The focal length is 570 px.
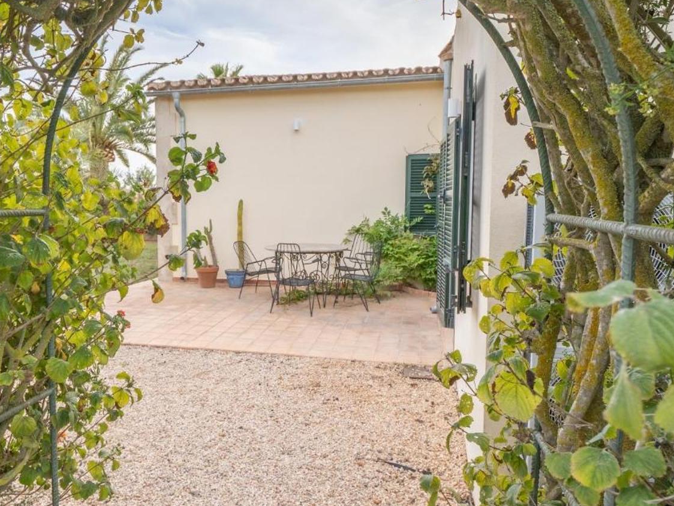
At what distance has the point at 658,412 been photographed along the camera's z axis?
0.49m

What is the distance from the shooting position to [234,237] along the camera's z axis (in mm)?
8889

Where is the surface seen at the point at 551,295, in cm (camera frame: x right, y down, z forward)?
(47, 10, 132)

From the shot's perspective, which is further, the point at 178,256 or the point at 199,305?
the point at 199,305

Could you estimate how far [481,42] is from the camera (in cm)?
314

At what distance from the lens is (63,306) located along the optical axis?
4.86 feet

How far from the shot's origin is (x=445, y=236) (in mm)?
5148

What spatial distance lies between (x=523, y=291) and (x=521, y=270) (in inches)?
2.0

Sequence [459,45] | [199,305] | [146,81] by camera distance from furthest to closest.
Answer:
1. [199,305]
2. [459,45]
3. [146,81]

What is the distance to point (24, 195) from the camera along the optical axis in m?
1.62

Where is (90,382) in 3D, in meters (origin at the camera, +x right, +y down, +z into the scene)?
(-0.81, 0.42, 1.79)

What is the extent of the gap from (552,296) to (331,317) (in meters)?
5.45

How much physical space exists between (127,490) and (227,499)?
525 mm

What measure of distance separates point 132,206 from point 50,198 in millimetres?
291

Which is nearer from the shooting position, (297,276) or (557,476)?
(557,476)

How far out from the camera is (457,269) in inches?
150

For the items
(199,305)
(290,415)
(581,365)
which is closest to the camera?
(581,365)

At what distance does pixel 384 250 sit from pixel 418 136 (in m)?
1.73

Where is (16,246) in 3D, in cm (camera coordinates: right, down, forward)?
(-82, -2, 138)

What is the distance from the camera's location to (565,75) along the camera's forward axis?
3.60ft

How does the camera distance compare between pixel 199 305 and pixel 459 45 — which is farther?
pixel 199 305

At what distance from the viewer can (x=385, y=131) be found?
8.46 meters

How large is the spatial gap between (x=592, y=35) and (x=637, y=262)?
1.24ft
